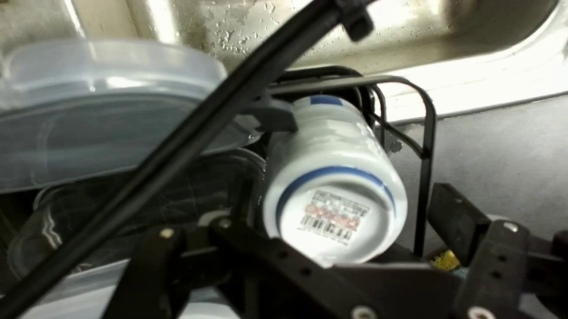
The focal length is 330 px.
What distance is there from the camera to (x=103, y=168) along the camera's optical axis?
0.21 m

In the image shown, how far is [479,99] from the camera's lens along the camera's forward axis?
10.77 inches

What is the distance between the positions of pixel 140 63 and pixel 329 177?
89 millimetres

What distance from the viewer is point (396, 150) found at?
29.9 cm

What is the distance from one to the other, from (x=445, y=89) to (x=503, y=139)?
7.9 centimetres

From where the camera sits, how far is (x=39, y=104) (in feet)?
0.29

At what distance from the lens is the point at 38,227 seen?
241 mm

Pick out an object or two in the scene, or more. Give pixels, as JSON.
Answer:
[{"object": "rack wire", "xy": [425, 177]}, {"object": "clear tub", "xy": [191, 195]}]

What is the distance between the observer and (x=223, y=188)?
0.22 metres

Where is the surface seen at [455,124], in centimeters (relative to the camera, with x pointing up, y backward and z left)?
(3.2, -28.8, -15.2)

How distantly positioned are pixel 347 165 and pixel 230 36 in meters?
0.29

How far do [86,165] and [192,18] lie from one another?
9.64 inches

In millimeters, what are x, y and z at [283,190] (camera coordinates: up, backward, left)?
(-14, -153, 0)

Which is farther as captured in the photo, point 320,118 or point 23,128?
point 320,118

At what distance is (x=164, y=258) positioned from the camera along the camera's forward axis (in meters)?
0.10

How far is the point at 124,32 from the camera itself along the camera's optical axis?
0.33m

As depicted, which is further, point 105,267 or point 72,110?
point 105,267

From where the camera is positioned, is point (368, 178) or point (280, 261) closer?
point (280, 261)
